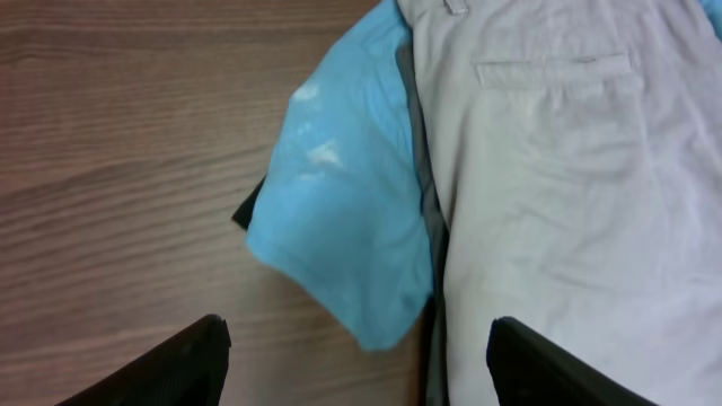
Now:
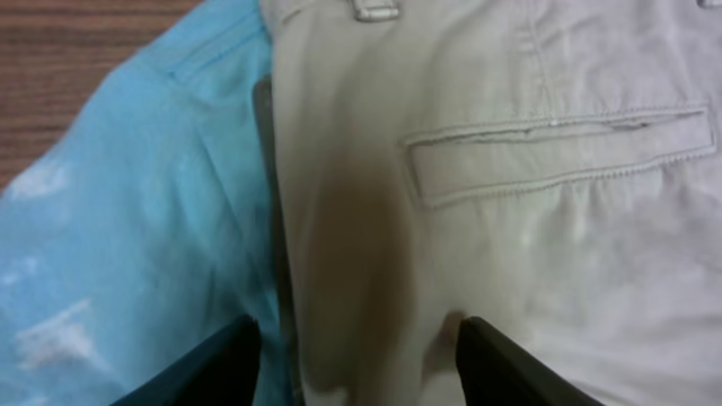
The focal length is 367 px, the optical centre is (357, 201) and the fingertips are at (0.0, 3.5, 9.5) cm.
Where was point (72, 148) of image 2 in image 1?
[319, 78]
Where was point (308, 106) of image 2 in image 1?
[430, 52]
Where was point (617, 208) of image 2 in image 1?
[576, 99]
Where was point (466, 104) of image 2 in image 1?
[499, 48]
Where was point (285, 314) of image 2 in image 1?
[420, 147]
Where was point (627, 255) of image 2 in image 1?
[580, 119]
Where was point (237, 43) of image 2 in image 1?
[387, 29]
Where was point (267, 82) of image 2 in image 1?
[403, 46]
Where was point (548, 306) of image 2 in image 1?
[540, 140]
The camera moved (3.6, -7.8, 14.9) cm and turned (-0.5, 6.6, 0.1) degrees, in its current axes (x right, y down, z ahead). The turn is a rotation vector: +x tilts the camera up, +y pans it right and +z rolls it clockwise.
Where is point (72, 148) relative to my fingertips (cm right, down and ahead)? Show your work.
In image 1: (319, 78)
Lens distortion: small
With the camera's turn undone = (319, 78) rotated by (0.5, -6.6, -0.1) degrees = (275, 72)
Parallax in x = 275 - 72 = 203 px
Pixels from centre = 275 - 357 = -82 px
Depth = (focal length * move right - pixels from centre * move ahead) / parallax = (367 * 3.6 - (-82) * 14.9) / 203 = (1321.2 - (-1221.8)) / 203 = 2543 / 203 = 12.5 cm
Right of the camera = (x - centre x) * depth / focal length = (72 - 357) * 12.5 / 367 = -9.7 cm
Down from the camera = (y - centre y) * depth / focal length = (148 - 201) * 12.5 / 367 = -1.8 cm
From the fingertips = (right, down, depth) - fingertips = (-9.7, -1.8, 12.5) - (0.0, 3.5, 9.5) = (-9.7, -5.3, 3.0) cm
Is that point where the fingertips would close? no
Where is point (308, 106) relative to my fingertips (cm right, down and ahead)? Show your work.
In image 1: (430, 52)
Lens distortion: small
With the camera's turn undone = (430, 52) rotated by (0.5, -6.6, -0.1) degrees = (387, 51)
Parallax in x = 387 - 308 = 79 px
Pixels from centre = 387 - 357 = 30 px
Depth = (focal length * move right - pixels from centre * move ahead) / parallax = (367 * 3.6 - 30 * 14.9) / 79 = (1321.2 - 447) / 79 = 874.2 / 79 = 11.1 cm
Right of the camera = (x - centre x) * depth / focal length = (308 - 357) * 11.1 / 367 = -1.5 cm
Down from the camera = (y - centre y) * depth / focal length = (106 - 201) * 11.1 / 367 = -2.9 cm
From the fingertips = (right, down, depth) - fingertips = (-1.5, -2.9, 11.1) - (0.0, 3.5, 9.5) = (-1.5, -6.4, 1.6) cm
Is that point where the fingertips would close? no
